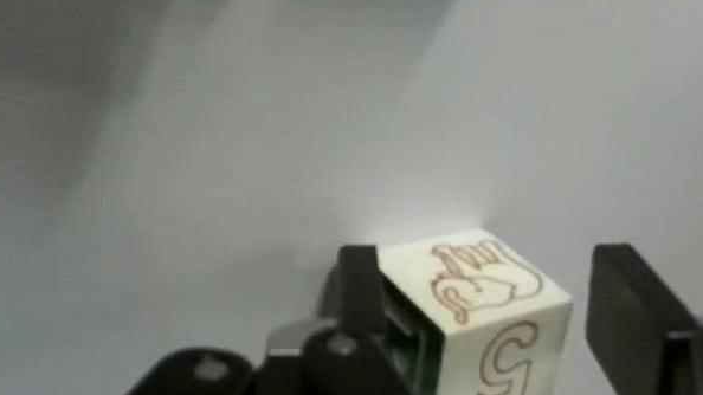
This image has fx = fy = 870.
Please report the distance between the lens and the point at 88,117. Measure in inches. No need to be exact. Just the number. 5
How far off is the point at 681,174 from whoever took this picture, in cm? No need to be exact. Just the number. 21
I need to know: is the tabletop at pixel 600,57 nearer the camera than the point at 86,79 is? No
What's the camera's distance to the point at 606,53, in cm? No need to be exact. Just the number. 18
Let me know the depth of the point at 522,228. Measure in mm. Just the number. 193
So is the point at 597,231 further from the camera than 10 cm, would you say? Yes
